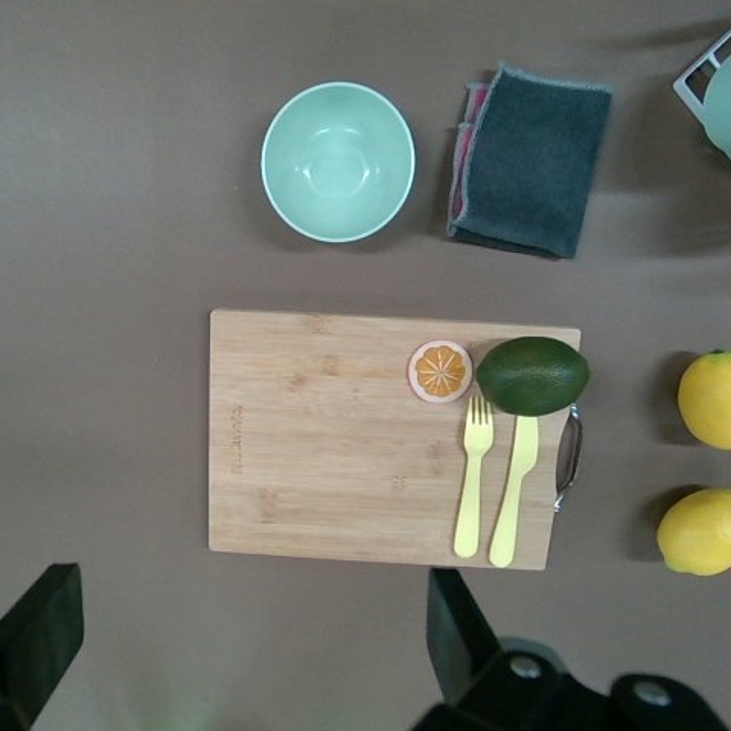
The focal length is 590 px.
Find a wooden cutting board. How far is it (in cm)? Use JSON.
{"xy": [326, 442], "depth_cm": 54.9}
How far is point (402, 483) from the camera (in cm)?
55.5
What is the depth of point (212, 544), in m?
0.580
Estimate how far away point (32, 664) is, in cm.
12.1
